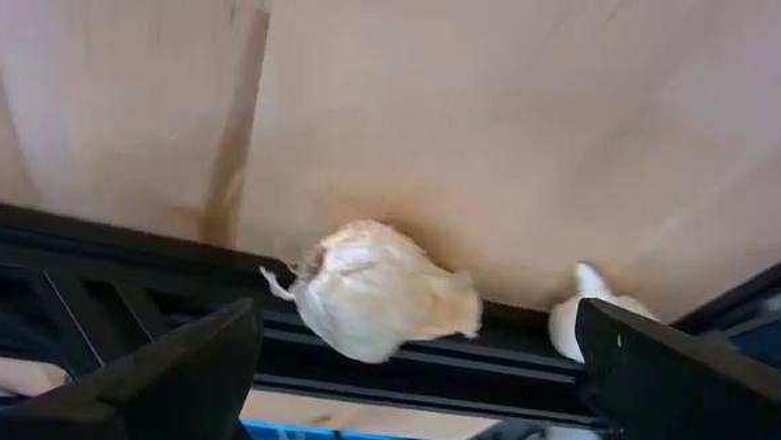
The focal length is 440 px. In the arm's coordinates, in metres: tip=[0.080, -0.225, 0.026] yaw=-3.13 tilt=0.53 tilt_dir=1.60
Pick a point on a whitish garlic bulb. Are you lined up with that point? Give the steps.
Whitish garlic bulb: at (379, 291)
Where the gripper would land: (416, 209)
Gap right in the picture ≈ -0.012 m
Gap up in the picture ≈ -0.008 m
Picture right, in the arm's axes = (cos(yaw), sin(yaw)) = (cos(-3.13), sin(-3.13)) = (-1.000, -0.012)
Picture up, in the arm's axes = (-sin(yaw), cos(yaw)) = (0.012, -1.000)
Move = gap right · picture right + gap up · picture up = -0.012 · (-1.000, -0.012) + (-0.008) · (0.012, -1.000) = (0.012, 0.008) m
Goal = tip + move = (0.080, -0.225) + (0.012, 0.008) = (0.092, -0.217) m
Length of the move = √(0.012² + 0.008²) = 0.014 m
Lined up (within 0.02 m)? 0.014 < 0.02, so yes
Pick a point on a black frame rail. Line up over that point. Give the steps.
Black frame rail: at (114, 255)
Where the gripper would land: (416, 209)
Gap right in the picture ≈ -0.095 m
Gap up in the picture ≈ -0.011 m
Picture right, in the arm's axes = (cos(yaw), sin(yaw)) = (cos(-3.13), sin(-3.13)) = (-1.000, -0.012)
Picture up, in the arm's axes = (-sin(yaw), cos(yaw)) = (0.012, -1.000)
Move = gap right · picture right + gap up · picture up = -0.095 · (-1.000, -0.012) + (-0.011) · (0.012, -1.000) = (0.095, 0.012) m
Goal = tip + move = (0.080, -0.225) + (0.095, 0.012) = (0.175, -0.213) m
Length of the move = √(0.095² + 0.012²) = 0.096 m
Lined up already (within 0.02 m)? 0.096 ≥ 0.02, so no
